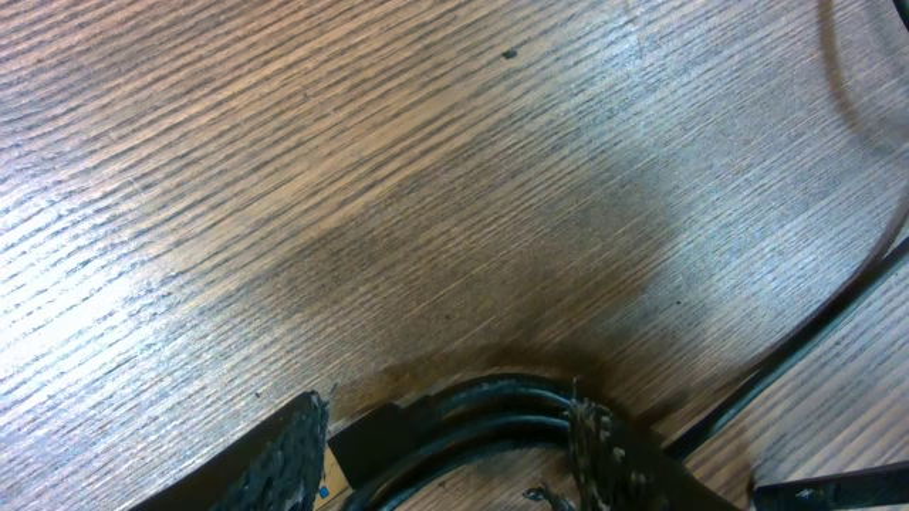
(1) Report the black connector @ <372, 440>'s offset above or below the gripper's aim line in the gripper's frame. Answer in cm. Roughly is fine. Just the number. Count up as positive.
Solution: -3
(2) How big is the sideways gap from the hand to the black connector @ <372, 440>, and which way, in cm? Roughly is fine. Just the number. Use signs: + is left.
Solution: +2
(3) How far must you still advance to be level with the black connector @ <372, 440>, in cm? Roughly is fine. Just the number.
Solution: 2
